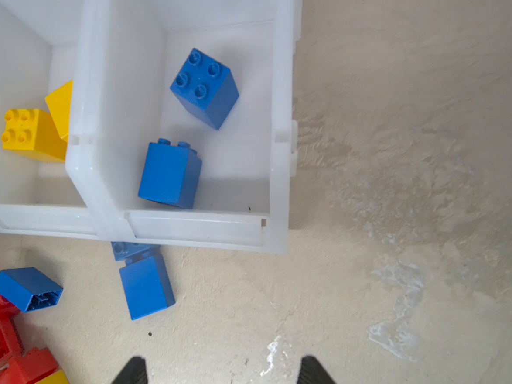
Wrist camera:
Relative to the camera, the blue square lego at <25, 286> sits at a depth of 24 cm.
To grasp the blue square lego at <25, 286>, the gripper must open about 3 cm.
